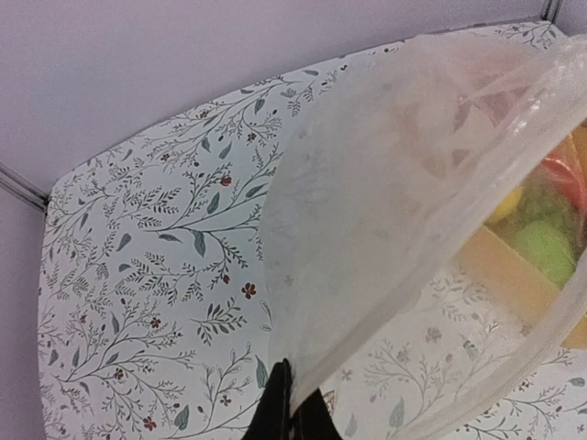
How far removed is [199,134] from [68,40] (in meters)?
0.26

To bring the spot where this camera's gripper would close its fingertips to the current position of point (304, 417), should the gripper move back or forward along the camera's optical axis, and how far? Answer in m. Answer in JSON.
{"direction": "back", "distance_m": 0.030}

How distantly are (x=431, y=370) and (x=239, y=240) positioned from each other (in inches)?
9.93

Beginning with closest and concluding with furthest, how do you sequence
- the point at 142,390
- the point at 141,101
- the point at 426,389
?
the point at 426,389
the point at 142,390
the point at 141,101

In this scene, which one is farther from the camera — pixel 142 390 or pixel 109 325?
pixel 109 325

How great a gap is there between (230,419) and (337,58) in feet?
1.71

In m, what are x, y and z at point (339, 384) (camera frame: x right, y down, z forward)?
(0.048, 0.163, 0.271)

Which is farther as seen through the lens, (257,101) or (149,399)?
(257,101)

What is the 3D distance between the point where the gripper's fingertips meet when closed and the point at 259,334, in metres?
0.23

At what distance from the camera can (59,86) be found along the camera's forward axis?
0.37 metres

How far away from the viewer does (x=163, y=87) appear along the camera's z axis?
0.45 meters

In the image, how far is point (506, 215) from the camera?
0.28 meters

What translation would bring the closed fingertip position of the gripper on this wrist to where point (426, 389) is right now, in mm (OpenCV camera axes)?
(129, 114, 156)

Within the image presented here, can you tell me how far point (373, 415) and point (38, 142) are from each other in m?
0.66

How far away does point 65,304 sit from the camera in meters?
0.39

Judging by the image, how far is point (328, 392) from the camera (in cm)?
26.8

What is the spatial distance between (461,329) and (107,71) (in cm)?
57.1

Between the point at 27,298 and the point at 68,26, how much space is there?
46.8 centimetres

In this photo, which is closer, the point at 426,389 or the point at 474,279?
the point at 426,389

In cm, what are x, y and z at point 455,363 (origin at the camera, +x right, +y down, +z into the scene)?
(16.0, 14.3, 25.2)

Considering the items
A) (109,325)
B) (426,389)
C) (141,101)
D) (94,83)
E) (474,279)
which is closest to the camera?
(426,389)

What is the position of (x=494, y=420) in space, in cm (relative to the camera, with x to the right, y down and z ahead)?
(19.8, 19.8, 21.3)

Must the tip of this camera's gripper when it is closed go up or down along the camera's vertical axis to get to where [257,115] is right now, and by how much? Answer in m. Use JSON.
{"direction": "up", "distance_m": 0.199}

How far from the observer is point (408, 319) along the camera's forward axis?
28.4cm

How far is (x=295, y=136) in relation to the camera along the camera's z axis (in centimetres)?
40.4

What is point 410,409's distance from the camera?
245mm

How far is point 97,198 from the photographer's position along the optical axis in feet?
1.50
